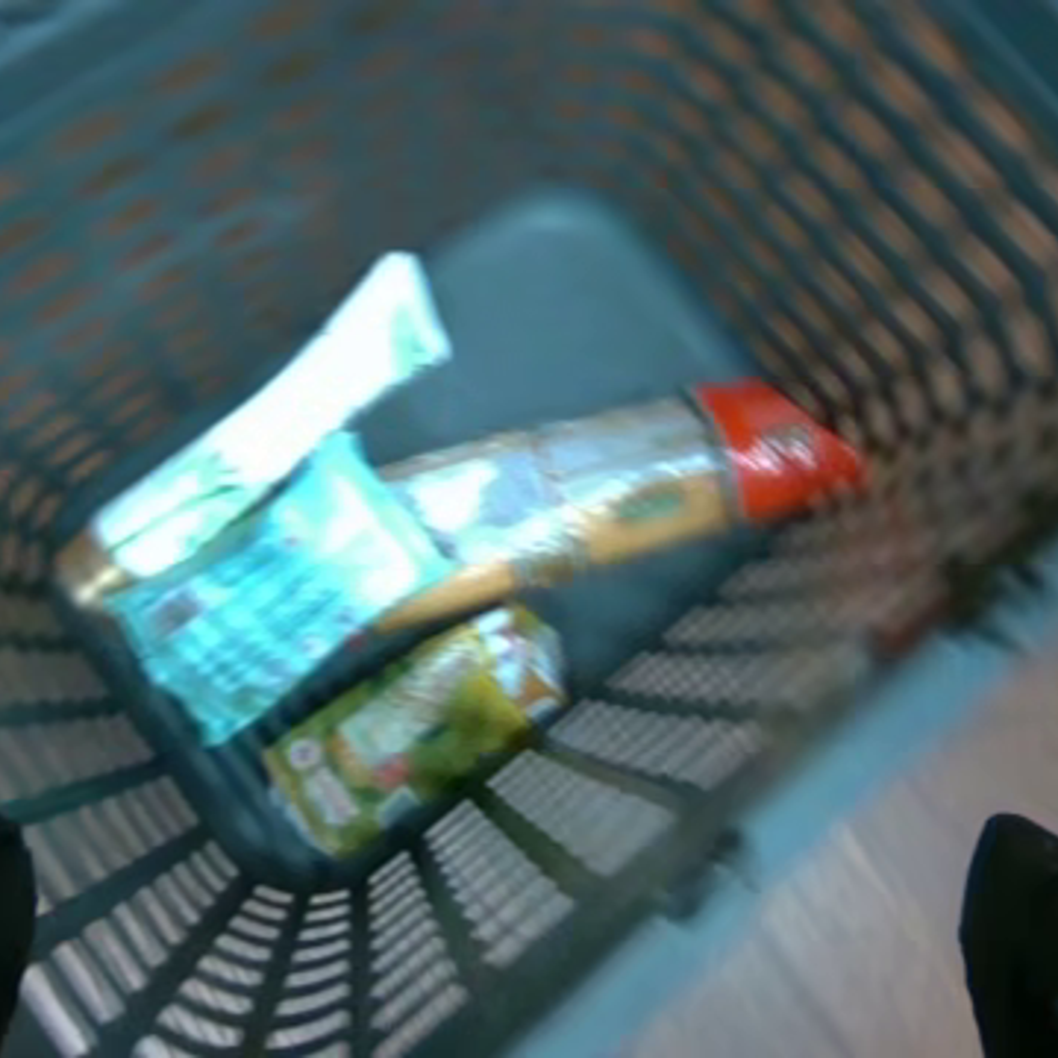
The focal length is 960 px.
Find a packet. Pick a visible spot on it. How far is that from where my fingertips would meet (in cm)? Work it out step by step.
Where the fingertips would meet: pixel (473, 870), depth ≈ 9.5 cm
Packet: pixel (398, 739), depth ≈ 41.4 cm
Forward = object depth − fingertip depth = 41.4 − 9.5 = 31.9 cm
Right of the fingertips ≈ -3.6 cm
Down from the fingertips ≈ 5.6 cm
Straight-line distance = √(forward² + right² + down²) = √(31.9² + (-3.6)² + 5.6²) = 32.6 cm
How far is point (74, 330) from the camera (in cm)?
35.9
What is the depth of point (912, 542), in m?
0.33
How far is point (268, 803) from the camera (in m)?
0.45
